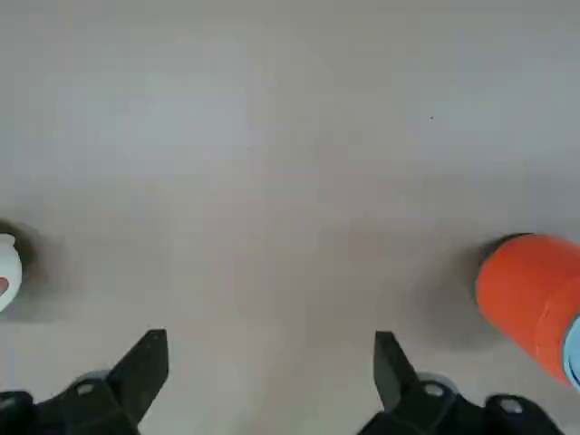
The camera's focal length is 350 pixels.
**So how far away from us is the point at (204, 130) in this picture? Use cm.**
56.8 cm

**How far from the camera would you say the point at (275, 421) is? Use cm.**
66.9 cm

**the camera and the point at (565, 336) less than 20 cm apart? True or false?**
false

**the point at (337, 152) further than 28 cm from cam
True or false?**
true

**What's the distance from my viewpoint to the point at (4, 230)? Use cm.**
60.2 cm

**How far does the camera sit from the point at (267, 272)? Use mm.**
613 mm

